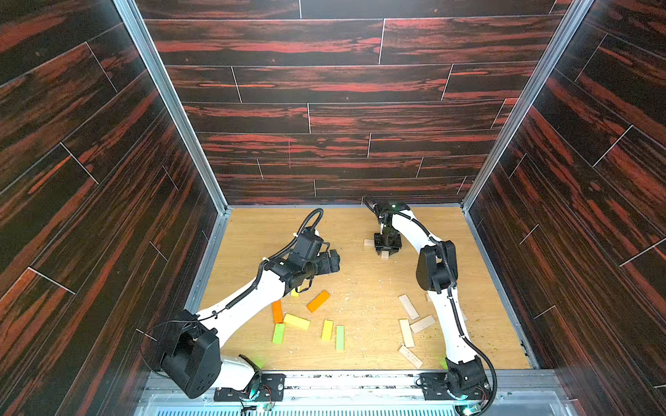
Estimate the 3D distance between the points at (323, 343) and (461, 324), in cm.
42.2
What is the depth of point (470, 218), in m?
1.23
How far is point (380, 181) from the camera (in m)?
1.15
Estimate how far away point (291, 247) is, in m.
0.65
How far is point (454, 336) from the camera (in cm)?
66.7
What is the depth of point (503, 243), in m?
0.99
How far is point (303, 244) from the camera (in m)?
0.63
